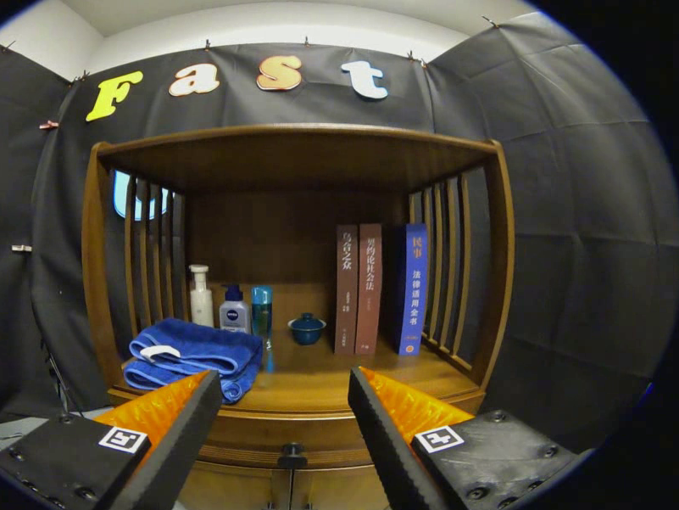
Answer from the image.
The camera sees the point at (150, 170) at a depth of 350mm.
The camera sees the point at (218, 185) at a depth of 514mm.
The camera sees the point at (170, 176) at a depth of 406mm.
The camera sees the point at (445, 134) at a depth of 1051mm.
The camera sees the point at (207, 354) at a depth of 323mm.
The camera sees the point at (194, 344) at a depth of 353mm.
